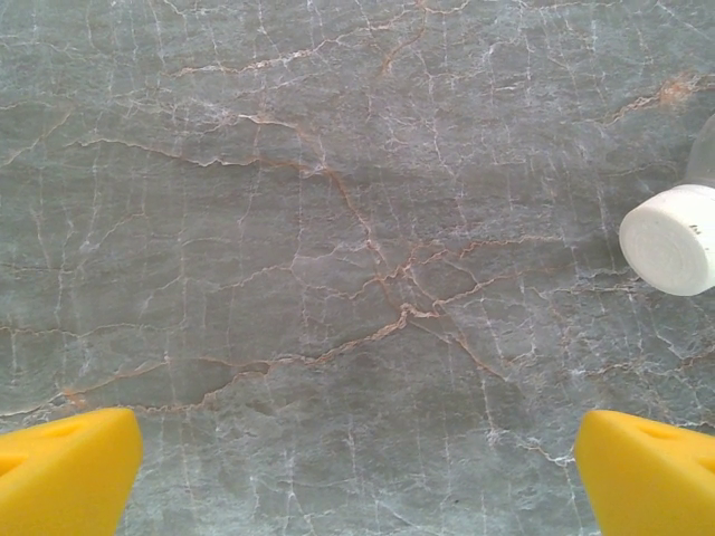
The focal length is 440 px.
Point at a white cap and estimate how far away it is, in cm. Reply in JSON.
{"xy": [668, 231], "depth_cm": 13.0}
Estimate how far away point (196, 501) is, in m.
0.15
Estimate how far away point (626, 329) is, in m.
0.17
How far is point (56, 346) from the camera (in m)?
0.16
